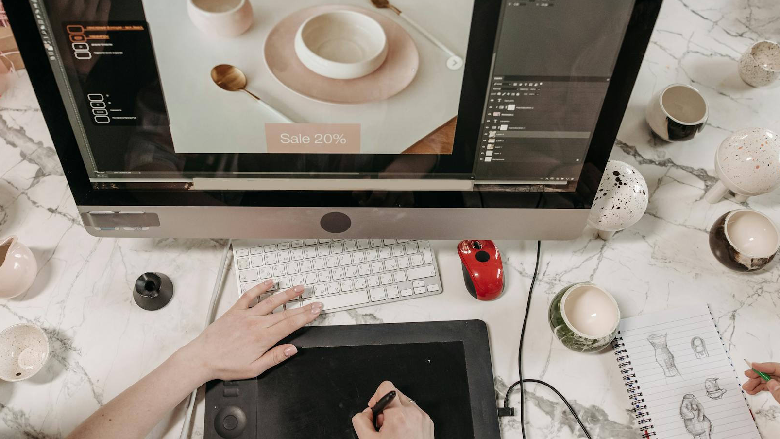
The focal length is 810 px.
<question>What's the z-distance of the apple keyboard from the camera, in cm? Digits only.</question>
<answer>109.2</answer>
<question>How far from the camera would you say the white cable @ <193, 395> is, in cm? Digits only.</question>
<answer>101.9</answer>
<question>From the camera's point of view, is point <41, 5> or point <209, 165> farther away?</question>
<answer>point <209, 165></answer>
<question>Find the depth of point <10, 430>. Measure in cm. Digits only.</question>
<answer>101.2</answer>
